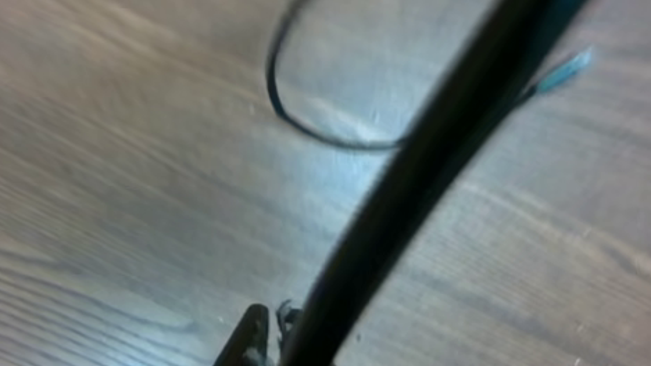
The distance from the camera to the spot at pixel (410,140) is 289mm.
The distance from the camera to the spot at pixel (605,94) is 305mm.
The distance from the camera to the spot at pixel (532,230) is 307mm.
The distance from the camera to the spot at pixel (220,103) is 273mm.
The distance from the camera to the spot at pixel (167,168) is 272mm.
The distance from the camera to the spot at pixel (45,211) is 264mm.
